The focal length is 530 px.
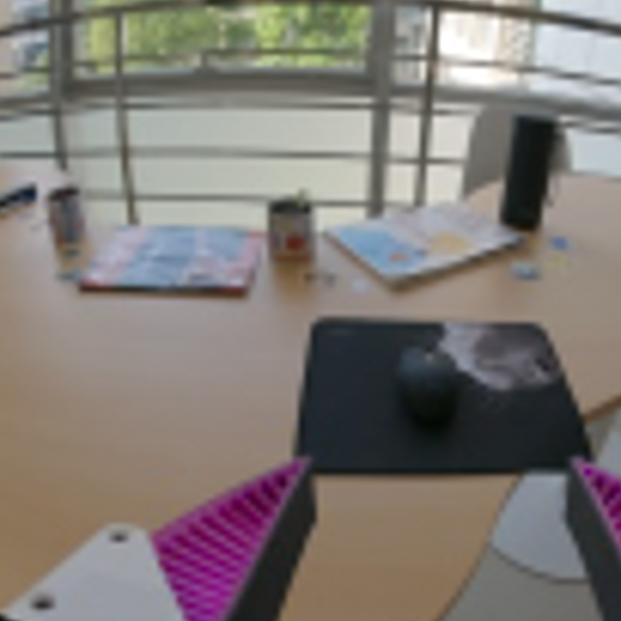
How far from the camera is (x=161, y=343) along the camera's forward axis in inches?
25.54

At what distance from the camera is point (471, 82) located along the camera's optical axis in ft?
6.159

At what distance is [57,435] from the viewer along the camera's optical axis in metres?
0.516

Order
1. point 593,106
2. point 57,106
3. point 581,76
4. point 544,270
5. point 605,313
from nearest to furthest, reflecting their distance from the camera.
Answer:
point 605,313 < point 544,270 < point 581,76 < point 593,106 < point 57,106

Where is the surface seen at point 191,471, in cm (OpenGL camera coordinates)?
(-11.8, -15.1, -48.2)

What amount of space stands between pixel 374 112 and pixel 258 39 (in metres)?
0.560

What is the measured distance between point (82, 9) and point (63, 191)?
1.697 metres

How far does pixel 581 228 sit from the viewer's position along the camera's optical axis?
0.904m

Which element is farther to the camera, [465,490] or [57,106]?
[57,106]

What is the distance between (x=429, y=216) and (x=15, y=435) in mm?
752

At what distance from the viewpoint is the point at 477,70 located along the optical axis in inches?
72.90

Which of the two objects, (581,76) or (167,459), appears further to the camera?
(581,76)

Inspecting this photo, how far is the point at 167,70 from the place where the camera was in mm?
2050

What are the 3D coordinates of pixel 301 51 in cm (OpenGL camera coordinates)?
(-7.7, 100.0, -192.0)

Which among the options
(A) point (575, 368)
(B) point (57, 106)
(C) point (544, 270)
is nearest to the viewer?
(A) point (575, 368)

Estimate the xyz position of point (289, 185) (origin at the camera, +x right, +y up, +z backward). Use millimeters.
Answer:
(-102, 520, -2211)

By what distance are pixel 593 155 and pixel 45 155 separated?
8.548 ft

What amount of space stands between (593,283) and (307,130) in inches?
61.60

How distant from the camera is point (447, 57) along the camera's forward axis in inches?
69.57

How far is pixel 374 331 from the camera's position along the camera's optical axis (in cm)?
65.5

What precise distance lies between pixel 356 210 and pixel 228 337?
5.430 ft

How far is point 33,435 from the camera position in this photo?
513mm

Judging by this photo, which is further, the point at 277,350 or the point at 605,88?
the point at 605,88
